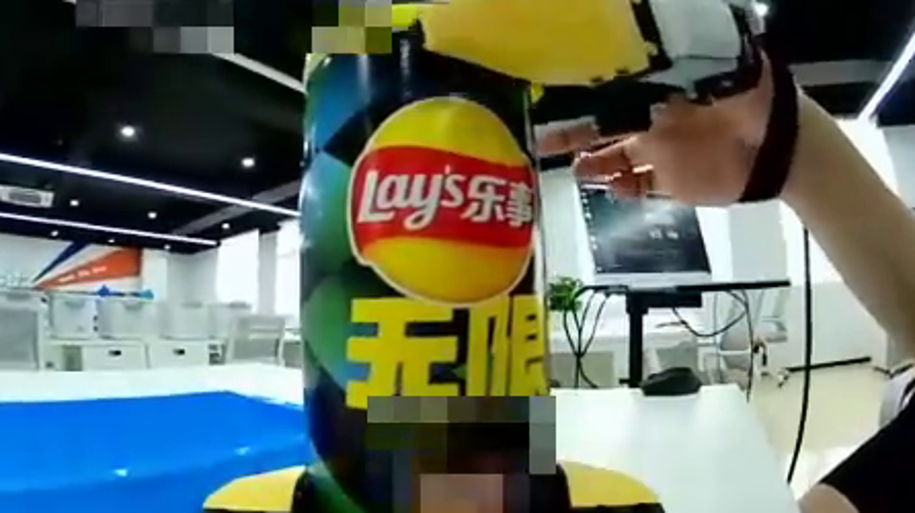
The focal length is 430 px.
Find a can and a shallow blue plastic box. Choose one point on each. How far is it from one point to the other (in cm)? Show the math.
Can: at (423, 271), depth ~ 8.6 cm
Shallow blue plastic box: at (132, 493), depth ~ 12.0 cm
Offset across the image ~ 14.4 cm
Depth offset = 12.0 - 8.6 = 3.4 cm
Total distance = sqrt(offset across the image**2 + depth offset**2) = sqrt(14.4**2 + 3.4**2) = 14.8 cm
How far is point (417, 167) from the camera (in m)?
0.088
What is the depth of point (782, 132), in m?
0.145
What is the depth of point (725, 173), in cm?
17.9
